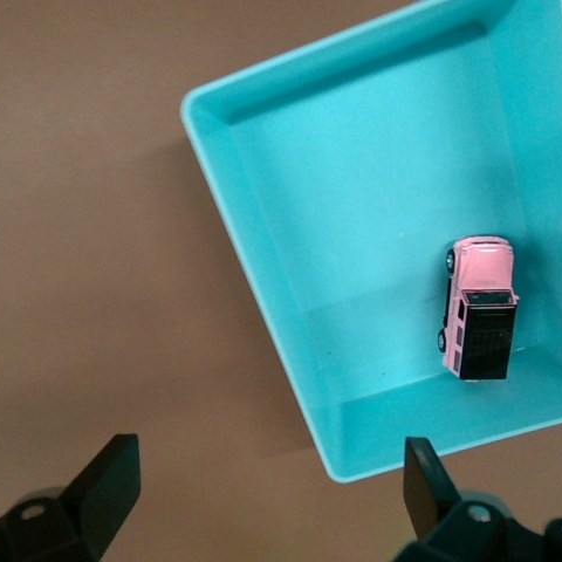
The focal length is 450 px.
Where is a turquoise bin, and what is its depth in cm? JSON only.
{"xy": [374, 210], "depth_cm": 40.2}
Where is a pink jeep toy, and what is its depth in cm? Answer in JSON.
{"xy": [479, 310], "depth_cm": 37.5}
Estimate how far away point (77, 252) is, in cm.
41.7
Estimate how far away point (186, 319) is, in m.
0.438
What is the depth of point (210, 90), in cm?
28.0
